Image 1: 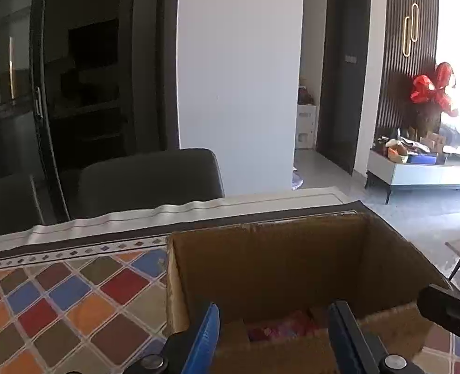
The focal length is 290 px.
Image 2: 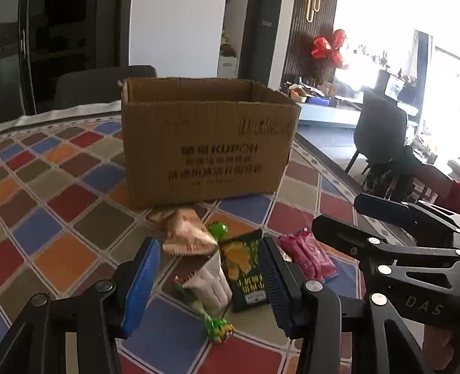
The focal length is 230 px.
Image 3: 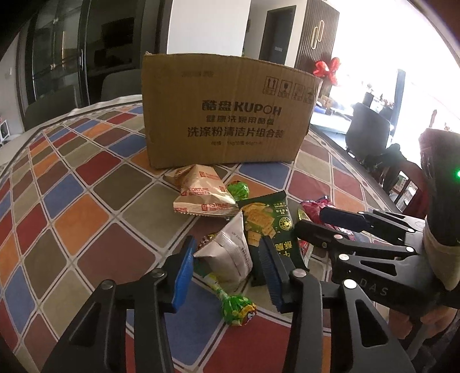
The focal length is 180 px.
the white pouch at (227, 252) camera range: 12 centimeters
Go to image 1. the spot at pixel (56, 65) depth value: 276 centimeters
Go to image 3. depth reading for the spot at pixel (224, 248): 12 centimeters
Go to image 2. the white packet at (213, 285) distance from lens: 20 centimeters
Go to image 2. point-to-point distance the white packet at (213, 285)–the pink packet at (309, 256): 13 centimeters
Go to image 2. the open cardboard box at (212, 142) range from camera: 27 centimeters
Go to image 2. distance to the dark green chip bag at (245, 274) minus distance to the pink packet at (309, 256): -4 centimeters
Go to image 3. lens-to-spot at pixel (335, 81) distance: 184 centimeters
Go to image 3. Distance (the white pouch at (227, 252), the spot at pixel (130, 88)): 73 centimeters
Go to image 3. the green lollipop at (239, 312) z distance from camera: 10 centimeters
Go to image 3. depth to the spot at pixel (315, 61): 183 centimeters
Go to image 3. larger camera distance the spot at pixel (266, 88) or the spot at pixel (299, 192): The spot at pixel (299, 192)
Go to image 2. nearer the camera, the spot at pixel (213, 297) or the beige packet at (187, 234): The spot at pixel (213, 297)
